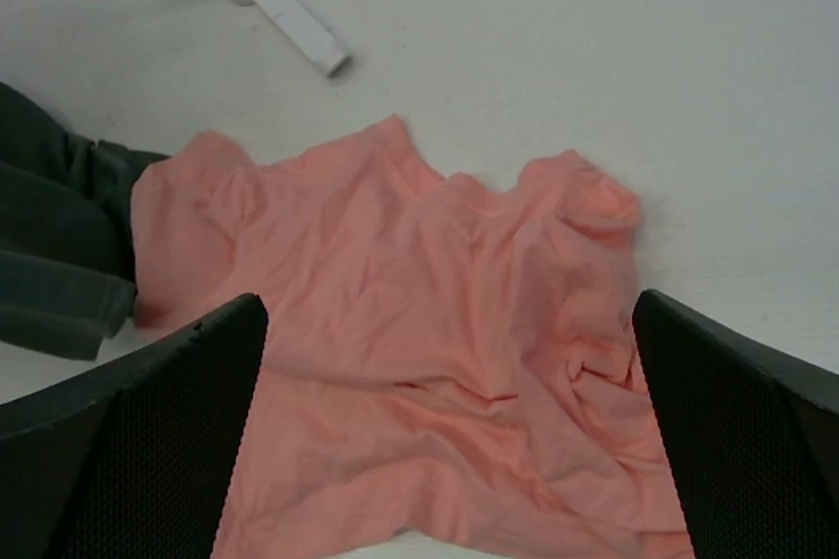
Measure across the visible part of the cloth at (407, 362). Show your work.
Actual size ~ 30.4 cm
Edge pixels: (388, 120), (421, 531)
Size in the image = sqrt((421 - 388)**2 + (531 - 120)**2) = 412 px
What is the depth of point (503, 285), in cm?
40.9
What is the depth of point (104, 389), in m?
0.09
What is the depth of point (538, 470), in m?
0.39
